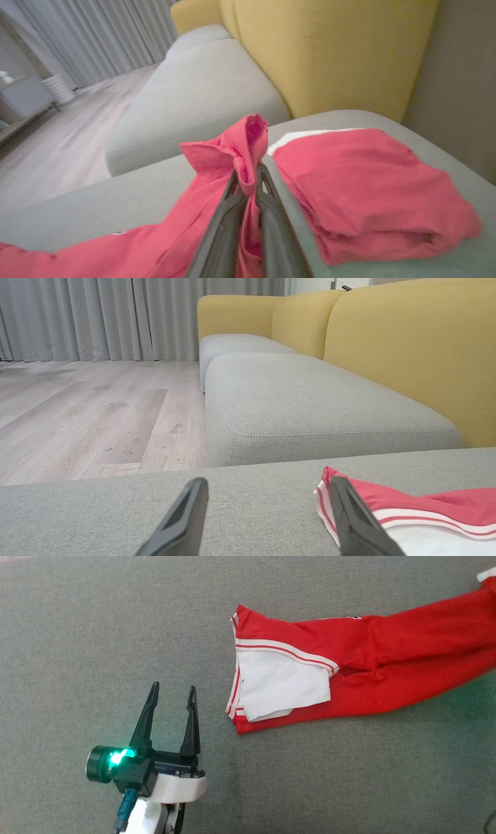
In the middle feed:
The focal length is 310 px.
Input: How far does the point at (19, 353) lie from the point of view of this shot? (in centimeters)
Output: around 337 cm
Input: Is it more than 80 cm from the camera to the point at (160, 466)? Reply YES or NO.
Output: YES
Input: I'd like the distance from the camera to the point at (8, 314). (in centimeters)
Output: around 325 cm
Input: Give me the depth of the point at (495, 428). (in centimeters)
Output: around 63 cm
Input: The point at (45, 388) is it farther from camera than the point at (298, 372)? Reply YES or NO.
Output: YES
Input: How distant is the point at (45, 388) from the point at (8, 314)? (in centimeters)
Output: around 160 cm
